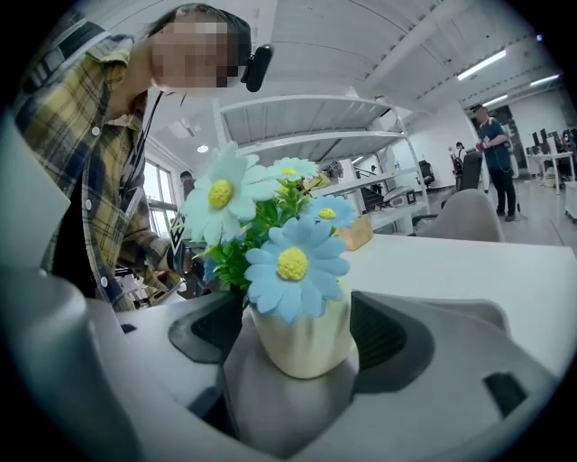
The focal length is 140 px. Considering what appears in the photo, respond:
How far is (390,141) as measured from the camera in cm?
137.3

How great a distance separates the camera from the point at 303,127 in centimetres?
147.2

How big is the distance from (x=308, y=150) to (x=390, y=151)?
1.420 metres

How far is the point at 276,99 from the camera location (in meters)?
0.885

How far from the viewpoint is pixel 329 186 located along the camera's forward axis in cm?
101.5

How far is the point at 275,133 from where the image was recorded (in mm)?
1439

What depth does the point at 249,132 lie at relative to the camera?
1.236 m

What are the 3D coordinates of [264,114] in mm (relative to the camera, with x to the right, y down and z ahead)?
(-240, -1023, 1028)

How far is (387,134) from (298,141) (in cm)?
109.8

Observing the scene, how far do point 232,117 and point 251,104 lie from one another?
204mm

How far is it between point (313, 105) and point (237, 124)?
75.0 cm

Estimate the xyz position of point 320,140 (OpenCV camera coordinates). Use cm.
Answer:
(24.1, -70.2, 99.5)

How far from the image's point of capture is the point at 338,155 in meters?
1.570

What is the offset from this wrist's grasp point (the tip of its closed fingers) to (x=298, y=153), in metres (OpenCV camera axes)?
(0.080, -0.724, 1.068)

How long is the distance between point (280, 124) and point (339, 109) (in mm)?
689

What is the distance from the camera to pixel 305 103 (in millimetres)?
1009

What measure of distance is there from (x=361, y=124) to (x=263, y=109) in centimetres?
156.4

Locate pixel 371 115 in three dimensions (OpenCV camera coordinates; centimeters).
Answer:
(110.9, -152.7, 139.9)

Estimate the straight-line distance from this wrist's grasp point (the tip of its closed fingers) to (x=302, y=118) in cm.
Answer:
169.9

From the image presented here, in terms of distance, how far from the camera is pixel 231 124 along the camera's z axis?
1.013 metres
